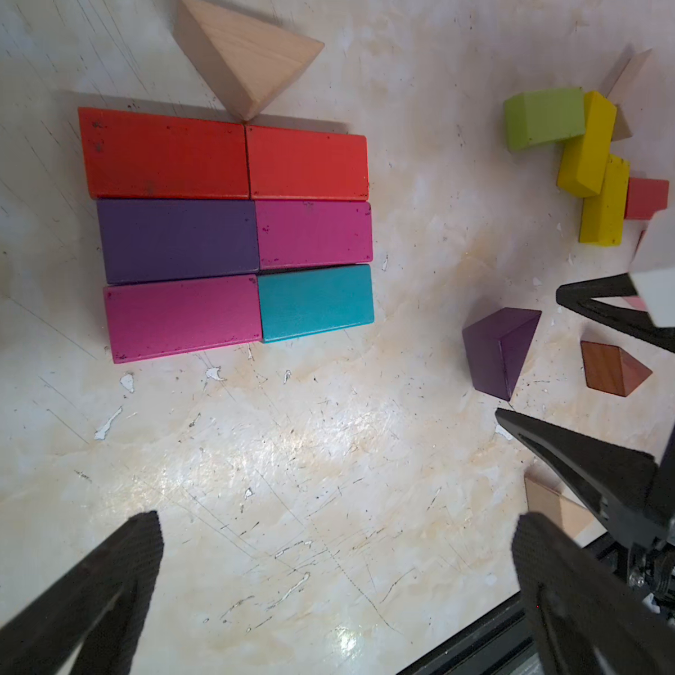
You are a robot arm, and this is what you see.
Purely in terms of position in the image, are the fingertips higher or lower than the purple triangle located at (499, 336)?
lower
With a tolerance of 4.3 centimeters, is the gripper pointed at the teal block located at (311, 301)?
yes
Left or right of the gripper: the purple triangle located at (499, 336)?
right
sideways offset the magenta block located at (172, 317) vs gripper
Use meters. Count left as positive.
0.066
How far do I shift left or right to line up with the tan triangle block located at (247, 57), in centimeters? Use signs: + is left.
3.3
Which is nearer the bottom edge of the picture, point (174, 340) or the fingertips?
the fingertips
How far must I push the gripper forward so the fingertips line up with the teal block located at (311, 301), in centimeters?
10.6
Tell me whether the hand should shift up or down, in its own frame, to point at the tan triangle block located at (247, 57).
up
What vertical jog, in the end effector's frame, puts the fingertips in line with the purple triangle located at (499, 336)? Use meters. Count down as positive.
0.021
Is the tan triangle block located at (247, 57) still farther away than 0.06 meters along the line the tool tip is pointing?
yes
